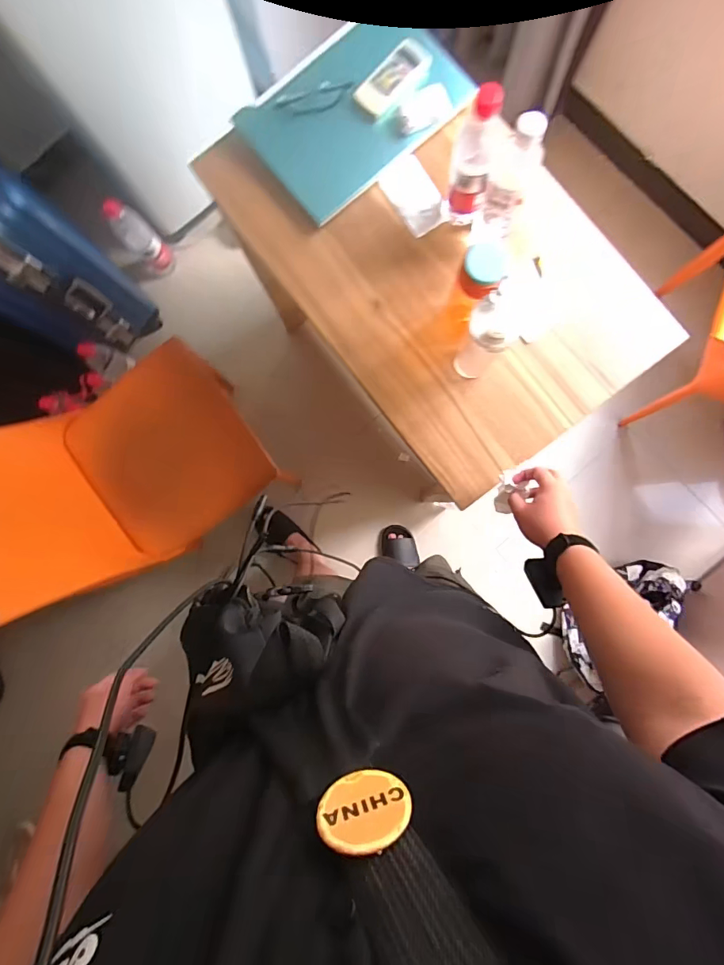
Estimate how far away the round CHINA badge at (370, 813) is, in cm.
20.5
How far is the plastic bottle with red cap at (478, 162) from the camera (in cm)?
66.8
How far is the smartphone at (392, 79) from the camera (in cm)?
75.9
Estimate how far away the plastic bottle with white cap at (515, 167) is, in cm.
65.7
